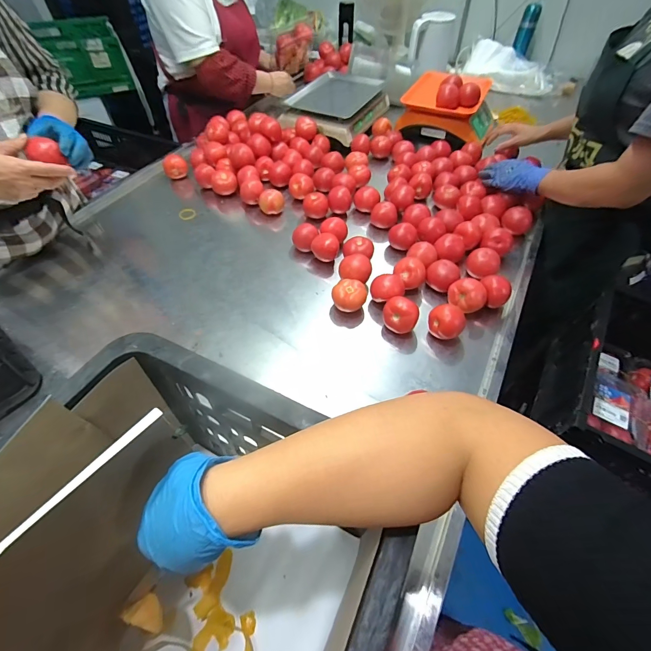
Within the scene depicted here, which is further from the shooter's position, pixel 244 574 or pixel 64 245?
pixel 64 245

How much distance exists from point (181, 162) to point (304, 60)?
689mm

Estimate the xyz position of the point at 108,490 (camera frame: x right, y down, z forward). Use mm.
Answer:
(-184, 140, 290)

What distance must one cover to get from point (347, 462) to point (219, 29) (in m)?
1.321

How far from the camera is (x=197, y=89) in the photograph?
3.793ft

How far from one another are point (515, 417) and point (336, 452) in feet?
0.410

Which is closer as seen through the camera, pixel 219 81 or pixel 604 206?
pixel 604 206

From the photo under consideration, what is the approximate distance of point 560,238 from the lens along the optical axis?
30.97 inches

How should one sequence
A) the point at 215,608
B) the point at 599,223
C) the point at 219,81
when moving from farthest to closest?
the point at 219,81 > the point at 599,223 > the point at 215,608

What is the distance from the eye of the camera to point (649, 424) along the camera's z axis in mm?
638

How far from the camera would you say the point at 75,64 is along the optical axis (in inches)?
60.28

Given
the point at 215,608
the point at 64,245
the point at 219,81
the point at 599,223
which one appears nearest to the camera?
the point at 215,608

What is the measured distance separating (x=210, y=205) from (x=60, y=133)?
405 mm

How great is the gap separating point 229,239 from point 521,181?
704mm

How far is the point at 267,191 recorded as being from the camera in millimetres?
887

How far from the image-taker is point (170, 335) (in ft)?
2.222

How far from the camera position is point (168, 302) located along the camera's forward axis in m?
0.727

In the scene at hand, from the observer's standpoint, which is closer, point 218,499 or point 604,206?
point 218,499

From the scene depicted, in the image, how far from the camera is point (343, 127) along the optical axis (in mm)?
1042

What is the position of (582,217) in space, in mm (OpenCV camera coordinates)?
(534, -226, 711)

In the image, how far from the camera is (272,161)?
3.138 ft

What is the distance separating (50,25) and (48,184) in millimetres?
2103

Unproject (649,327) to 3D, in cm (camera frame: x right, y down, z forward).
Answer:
(73.1, 0.5, 77.1)
